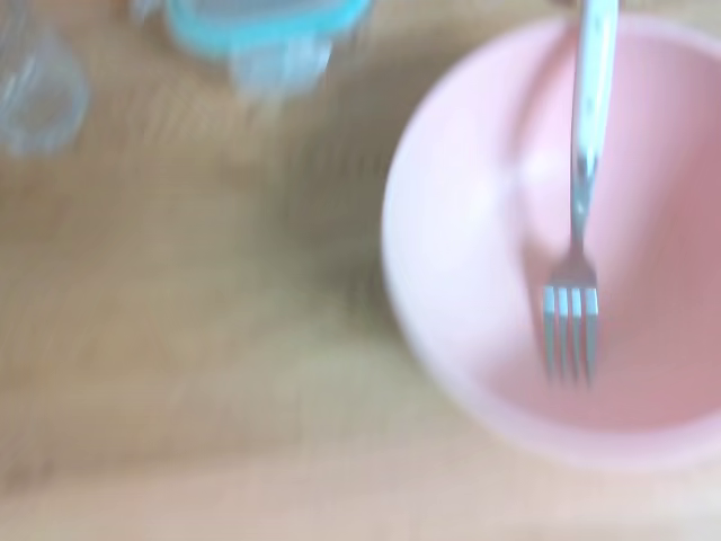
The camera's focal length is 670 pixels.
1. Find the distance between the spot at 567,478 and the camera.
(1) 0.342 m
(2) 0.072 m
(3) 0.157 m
1
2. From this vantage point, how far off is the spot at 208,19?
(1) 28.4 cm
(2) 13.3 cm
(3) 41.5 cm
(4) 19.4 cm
3
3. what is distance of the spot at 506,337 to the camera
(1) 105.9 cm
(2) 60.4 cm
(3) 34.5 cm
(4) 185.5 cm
3
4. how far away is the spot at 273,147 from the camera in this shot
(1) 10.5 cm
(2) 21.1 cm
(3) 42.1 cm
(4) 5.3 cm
3
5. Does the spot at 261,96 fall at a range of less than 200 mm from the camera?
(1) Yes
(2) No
2
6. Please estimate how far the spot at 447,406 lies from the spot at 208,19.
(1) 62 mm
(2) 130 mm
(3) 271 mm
3
